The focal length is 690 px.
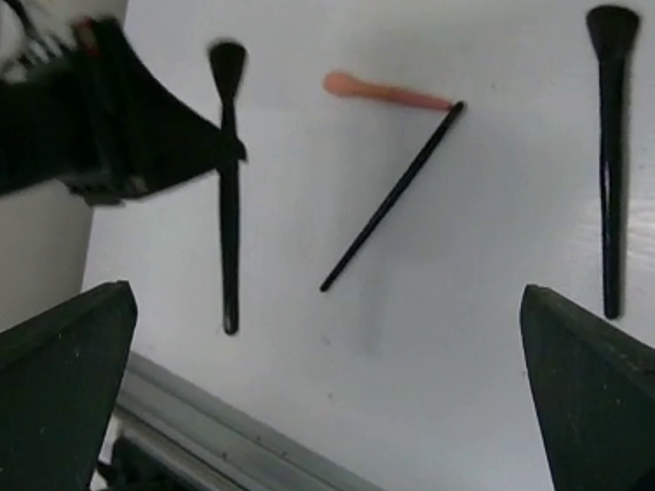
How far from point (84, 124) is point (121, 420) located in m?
0.436

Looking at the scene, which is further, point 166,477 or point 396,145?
point 166,477

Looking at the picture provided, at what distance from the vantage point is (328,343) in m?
0.519

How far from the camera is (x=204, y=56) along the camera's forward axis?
657mm

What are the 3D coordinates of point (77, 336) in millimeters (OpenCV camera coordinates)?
(-44, 16, 124)

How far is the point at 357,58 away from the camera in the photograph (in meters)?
0.516

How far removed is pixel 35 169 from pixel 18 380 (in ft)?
0.878

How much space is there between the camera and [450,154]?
451 millimetres

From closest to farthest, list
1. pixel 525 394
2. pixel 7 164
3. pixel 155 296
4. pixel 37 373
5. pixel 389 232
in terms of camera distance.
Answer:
pixel 37 373 < pixel 7 164 < pixel 525 394 < pixel 389 232 < pixel 155 296

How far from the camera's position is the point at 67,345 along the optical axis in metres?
0.119

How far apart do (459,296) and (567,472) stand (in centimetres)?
32.5

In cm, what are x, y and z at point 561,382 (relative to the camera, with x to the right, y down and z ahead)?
(4.2, 2.4, 12.2)

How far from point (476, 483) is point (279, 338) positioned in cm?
19.9

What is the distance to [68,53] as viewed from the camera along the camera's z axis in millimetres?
344

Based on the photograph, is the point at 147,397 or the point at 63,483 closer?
the point at 63,483

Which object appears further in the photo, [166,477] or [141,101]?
[166,477]

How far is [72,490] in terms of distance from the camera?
0.404 feet

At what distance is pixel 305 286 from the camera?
53.9 cm

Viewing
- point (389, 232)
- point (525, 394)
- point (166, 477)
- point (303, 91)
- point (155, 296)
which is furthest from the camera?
point (155, 296)

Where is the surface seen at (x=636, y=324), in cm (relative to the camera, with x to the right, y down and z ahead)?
(16.5, 4.2, 36.1)

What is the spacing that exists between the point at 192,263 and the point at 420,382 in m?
0.278

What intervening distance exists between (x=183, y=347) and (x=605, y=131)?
1.410 feet

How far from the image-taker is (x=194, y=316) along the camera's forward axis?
0.640 meters
